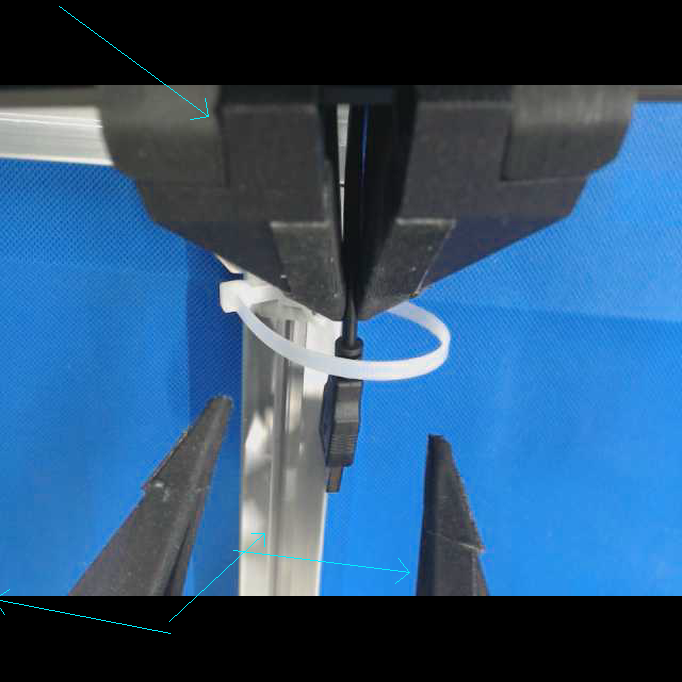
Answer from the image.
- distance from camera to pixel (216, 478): 10 inches.
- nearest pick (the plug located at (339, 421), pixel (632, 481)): The plug located at (339, 421).
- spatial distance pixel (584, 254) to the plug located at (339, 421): 4 inches.
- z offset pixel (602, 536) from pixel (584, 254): 2 inches.
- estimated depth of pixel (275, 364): 8 inches.
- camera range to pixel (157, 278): 9 inches.
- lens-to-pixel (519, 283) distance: 9 inches.
